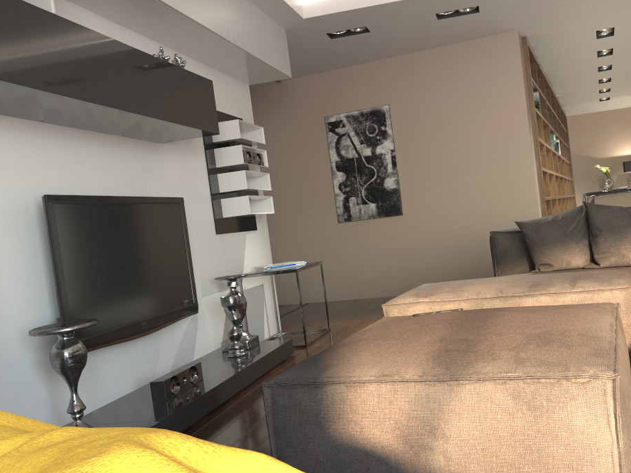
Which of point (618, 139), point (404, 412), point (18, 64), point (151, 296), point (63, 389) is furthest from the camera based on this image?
point (618, 139)

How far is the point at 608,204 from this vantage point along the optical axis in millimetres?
11994

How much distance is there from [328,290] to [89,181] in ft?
13.0

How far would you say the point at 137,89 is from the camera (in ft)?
9.83

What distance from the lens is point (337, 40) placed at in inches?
220

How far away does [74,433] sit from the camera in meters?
0.47

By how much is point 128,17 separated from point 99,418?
2.10m

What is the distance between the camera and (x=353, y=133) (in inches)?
259

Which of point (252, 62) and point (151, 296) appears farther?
point (252, 62)

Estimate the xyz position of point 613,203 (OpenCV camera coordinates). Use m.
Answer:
(6.14, -0.69, 11.96)

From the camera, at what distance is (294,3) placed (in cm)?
475

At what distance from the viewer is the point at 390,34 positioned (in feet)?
18.2

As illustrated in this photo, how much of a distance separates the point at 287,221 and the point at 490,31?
2989mm

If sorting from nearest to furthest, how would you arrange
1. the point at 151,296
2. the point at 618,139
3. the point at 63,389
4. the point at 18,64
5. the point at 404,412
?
the point at 404,412, the point at 18,64, the point at 63,389, the point at 151,296, the point at 618,139

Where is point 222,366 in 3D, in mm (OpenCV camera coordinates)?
(-530, 747, 3611)

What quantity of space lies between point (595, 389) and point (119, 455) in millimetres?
1410

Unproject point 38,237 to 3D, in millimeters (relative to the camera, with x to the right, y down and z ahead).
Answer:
(-1190, 7, 2843)

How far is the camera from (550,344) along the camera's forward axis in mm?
1713

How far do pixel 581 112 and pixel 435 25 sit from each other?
770 cm

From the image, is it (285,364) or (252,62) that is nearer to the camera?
(285,364)

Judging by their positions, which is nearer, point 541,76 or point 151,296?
point 151,296

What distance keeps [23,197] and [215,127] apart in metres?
1.22

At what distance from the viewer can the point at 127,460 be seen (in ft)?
1.12
